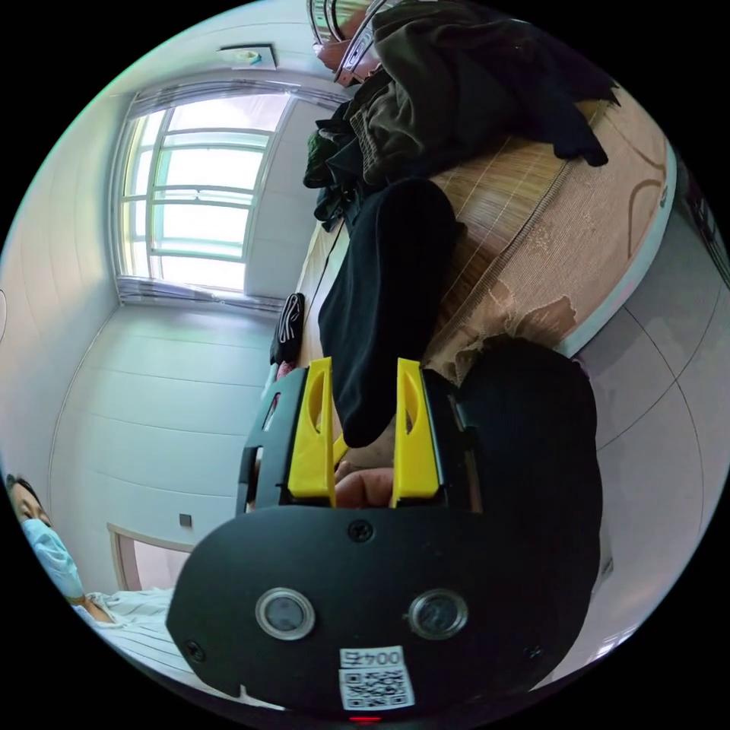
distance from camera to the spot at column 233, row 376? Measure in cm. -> about 256.9cm
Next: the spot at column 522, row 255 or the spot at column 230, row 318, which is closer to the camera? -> the spot at column 522, row 255
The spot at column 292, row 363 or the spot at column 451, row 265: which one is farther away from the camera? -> the spot at column 292, row 363
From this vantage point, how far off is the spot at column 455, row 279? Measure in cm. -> about 27.3cm
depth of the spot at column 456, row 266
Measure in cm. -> about 26.9cm
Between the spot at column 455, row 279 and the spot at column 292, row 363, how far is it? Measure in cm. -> about 145.1cm
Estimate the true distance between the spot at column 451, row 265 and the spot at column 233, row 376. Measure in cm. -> about 302.4cm
